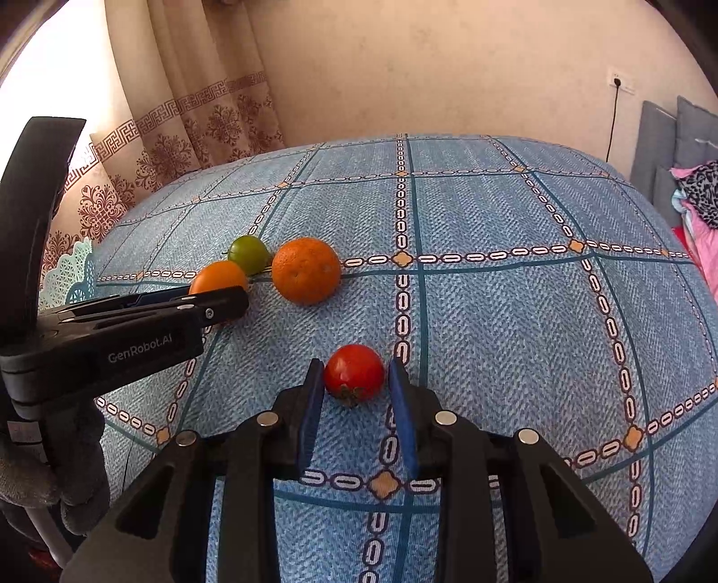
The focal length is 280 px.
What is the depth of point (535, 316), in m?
0.127
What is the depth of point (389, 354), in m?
0.135
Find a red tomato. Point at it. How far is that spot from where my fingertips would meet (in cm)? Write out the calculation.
Where the fingertips would meet: pixel (358, 372), depth: about 12.9 cm
Red tomato: pixel (354, 373), depth: about 10.9 cm
Ahead = object depth - fingertip depth = 10.9 - 12.9 = -2.0 cm
Right of the fingertips: about -0.2 cm
Down from the fingertips: about -0.5 cm
Distance = sqrt(ahead^2 + right^2 + down^2) = sqrt((-2.0)^2 + (-0.2)^2 + (-0.5)^2) = 2.1 cm
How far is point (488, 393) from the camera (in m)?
0.111
